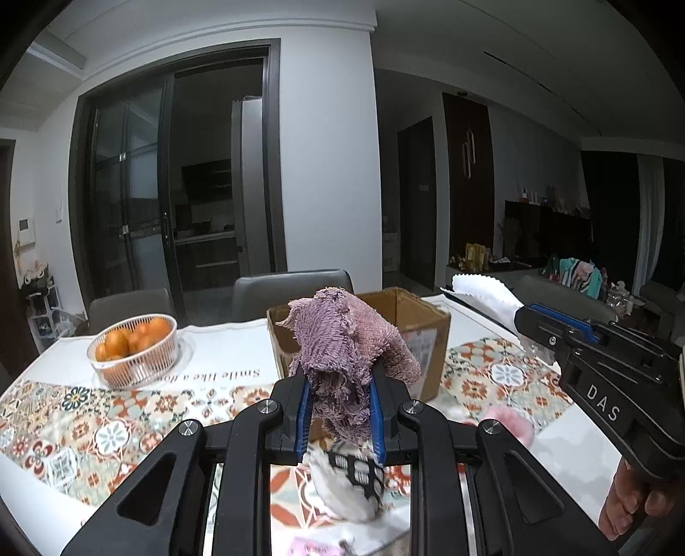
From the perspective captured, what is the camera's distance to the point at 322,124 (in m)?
1.295

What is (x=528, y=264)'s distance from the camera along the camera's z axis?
2504 millimetres

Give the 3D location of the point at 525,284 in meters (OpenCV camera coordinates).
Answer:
(0.519, -0.019, 0.601)

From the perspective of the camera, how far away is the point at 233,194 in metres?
1.543

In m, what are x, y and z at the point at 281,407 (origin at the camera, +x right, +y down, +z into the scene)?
(-0.019, 0.037, 0.077)

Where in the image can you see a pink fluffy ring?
(513, 421)

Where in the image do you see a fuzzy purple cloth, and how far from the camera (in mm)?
(346, 342), 103 mm

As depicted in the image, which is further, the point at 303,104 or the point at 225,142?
the point at 225,142

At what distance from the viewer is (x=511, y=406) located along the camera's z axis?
1.099 feet

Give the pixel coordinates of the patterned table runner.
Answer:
(85, 428)

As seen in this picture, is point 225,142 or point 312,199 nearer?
point 312,199

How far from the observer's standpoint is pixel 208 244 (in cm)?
306.6

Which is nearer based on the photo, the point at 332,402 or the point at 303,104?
the point at 332,402

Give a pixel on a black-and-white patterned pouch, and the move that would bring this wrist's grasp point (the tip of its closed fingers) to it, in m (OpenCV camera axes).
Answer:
(351, 483), offset (0.012, 0.155, 0.078)

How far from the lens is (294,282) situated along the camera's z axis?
0.774 metres

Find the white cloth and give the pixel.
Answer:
[483, 295]

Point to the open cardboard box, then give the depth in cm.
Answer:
(424,312), 39.6 cm

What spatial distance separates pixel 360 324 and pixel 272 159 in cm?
145.9

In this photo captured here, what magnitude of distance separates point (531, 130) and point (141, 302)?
13.942 feet

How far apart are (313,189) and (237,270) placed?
2165 mm

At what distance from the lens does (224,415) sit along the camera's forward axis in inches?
14.30

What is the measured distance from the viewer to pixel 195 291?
3.150m

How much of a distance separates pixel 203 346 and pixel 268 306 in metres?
0.235
